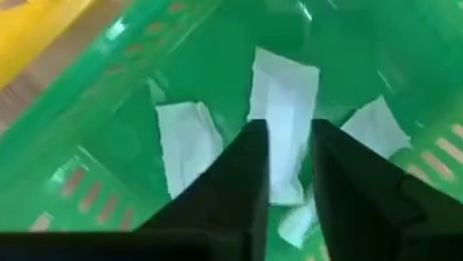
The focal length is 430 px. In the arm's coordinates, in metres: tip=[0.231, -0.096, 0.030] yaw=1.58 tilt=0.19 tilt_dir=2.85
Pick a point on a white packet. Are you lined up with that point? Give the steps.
White packet: pixel (282, 118)
Going straight down, the gripper lands at: (282, 104)
Gap right in the image ≈ 0.000 m
Gap up in the image ≈ -0.005 m
Image right, in the arm's axes = (cos(yaw), sin(yaw)) = (cos(1.58), sin(1.58)) = (-0.009, 1.000)
Image up, in the arm's axes = (-sin(yaw), cos(yaw)) = (-1.000, -0.009)
Move = gap right × image right + gap up × image up = 0.000 × (-0.009, 1.000) + (-0.005) × (-1.000, -0.009) = (0.005, 0.000) m
Target = tip + move = (0.231, -0.096) + (0.005, 0.000) = (0.236, -0.096) m
Distance to move = √(0.005² + 0.000²) = 0.005 m
Lined up (within 0.02 m)? 0.005 < 0.02, so yes
